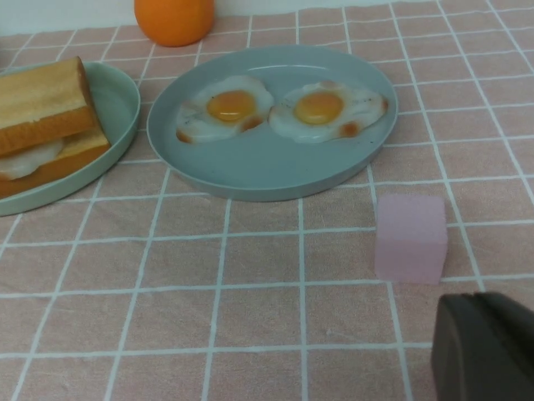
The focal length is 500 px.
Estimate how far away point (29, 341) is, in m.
0.272
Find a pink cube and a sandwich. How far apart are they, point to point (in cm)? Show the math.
Pink cube: at (410, 236), depth ≈ 25.4 cm
Sandwich: at (4, 120), depth ≈ 34.6 cm
Gap across the image ≈ 26.3 cm
Depth gap = 34.6 - 25.4 = 9.2 cm
Straight-line distance = √(gap across the image² + depth gap²) = √(26.3² + 9.2²) = 27.9 cm
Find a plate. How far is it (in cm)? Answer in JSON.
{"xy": [118, 106], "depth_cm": 42.2}
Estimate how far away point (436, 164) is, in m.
0.341
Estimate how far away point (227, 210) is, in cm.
32.7
